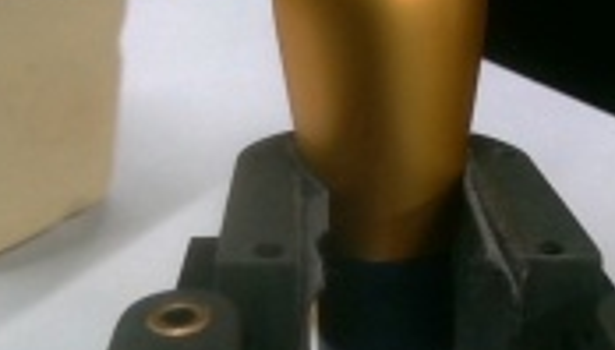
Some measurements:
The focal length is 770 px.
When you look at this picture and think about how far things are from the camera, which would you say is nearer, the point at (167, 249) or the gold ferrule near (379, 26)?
the gold ferrule near (379, 26)
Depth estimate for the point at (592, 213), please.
39.5 cm
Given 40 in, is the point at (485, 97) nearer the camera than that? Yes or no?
yes
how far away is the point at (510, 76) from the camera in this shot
52.1 cm
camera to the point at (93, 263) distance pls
29.4 cm
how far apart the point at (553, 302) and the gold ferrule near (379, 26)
3.0 cm
